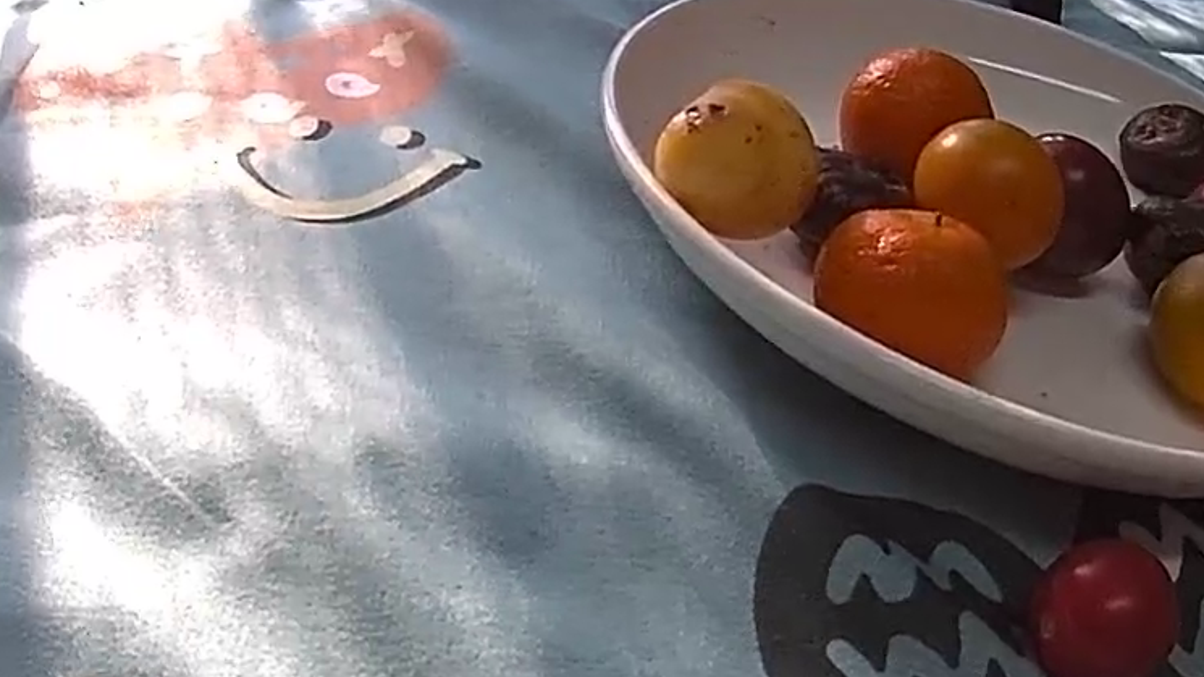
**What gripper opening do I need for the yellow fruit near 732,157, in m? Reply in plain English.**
The width of the yellow fruit near 732,157 is 0.035 metres.

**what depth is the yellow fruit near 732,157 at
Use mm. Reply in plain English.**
The yellow fruit near 732,157 appears at a camera distance of 210 millimetres.

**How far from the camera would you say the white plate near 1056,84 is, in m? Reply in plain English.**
From where the picture was taken, the white plate near 1056,84 is about 0.330 metres away.

